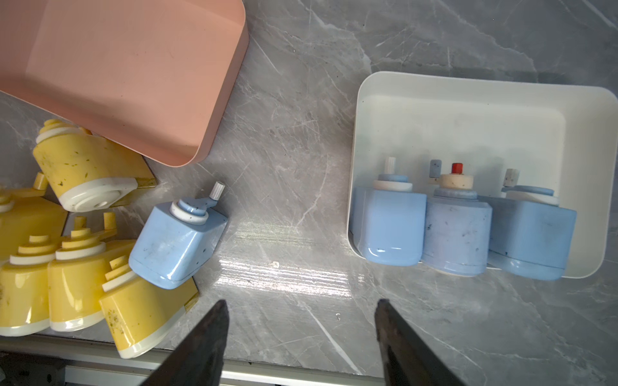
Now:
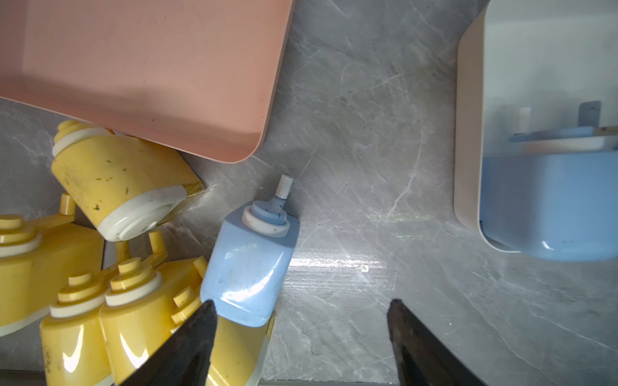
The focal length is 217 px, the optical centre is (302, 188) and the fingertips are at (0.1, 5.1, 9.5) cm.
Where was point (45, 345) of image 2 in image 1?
[1, 284]
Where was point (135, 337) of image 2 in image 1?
[74, 285]
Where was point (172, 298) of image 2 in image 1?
[108, 262]
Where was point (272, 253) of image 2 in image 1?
[185, 234]
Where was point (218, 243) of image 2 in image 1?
[148, 222]
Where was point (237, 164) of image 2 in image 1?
[184, 168]
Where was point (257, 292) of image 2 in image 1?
[170, 261]
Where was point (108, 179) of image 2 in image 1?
[74, 164]
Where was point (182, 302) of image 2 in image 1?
[115, 265]
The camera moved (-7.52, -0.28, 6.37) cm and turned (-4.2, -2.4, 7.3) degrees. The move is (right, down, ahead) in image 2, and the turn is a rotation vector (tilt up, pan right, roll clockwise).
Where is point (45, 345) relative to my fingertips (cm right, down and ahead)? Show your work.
Same point in image 1: (1, 284)
Lens distortion: small
Corrected for the turn = (1, 284) rotated by (4.2, 2.4, -7.3) degrees = (47, 294)
Parallax in y = 294 - 345 = -51 px
Pixels from centre = 294 - 188 = 106 px
Depth = (focal length · move down - pixels from centre · move ahead) / parallax = (217 · (-0.28) - 106 · 6.37) / (-51) = (-60.76 - 675.22) / (-51) = -735.98 / (-51) = 14.4 cm
Right of the camera ≈ -17.1 cm
Down from the camera ≈ 9.8 cm
From the fingertips = (right, down, depth) - fingertips = (-17.1, 9.8, 14.4) - (0.1, 5.1, 9.5) = (-17.2, 4.7, 4.9) cm
Between the fingers? no
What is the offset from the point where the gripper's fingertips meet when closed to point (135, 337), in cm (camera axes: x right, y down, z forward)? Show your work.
Same point in image 1: (74, 285)
Lens distortion: small
Corrected for the turn = (74, 285) rotated by (4.2, 2.4, -7.3) degrees = (111, 288)
Parallax in y = 288 - 337 = -49 px
Pixels from centre = 288 - 188 = 100 px
Depth = (focal length · move down - pixels from centre · move ahead) / parallax = (217 · (-0.28) - 100 · 6.37) / (-49) = (-60.76 - 637) / (-49) = -697.76 / (-49) = 14.2 cm
Right of the camera ≈ -11.0 cm
Down from the camera ≈ 9.1 cm
From the fingertips = (right, down, depth) - fingertips = (-11.0, 9.1, 14.2) - (0.1, 5.1, 9.5) = (-11.1, 4.0, 4.7) cm
Between the fingers? no
